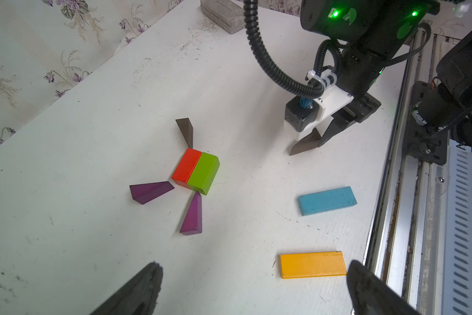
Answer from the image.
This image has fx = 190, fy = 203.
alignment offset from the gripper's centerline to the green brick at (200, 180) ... 8.8cm left, 7.4cm down
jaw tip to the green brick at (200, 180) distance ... 23.3cm
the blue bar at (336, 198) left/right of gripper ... right
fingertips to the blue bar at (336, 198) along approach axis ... 18.9cm
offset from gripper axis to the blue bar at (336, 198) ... 13.5cm right, 9.9cm down
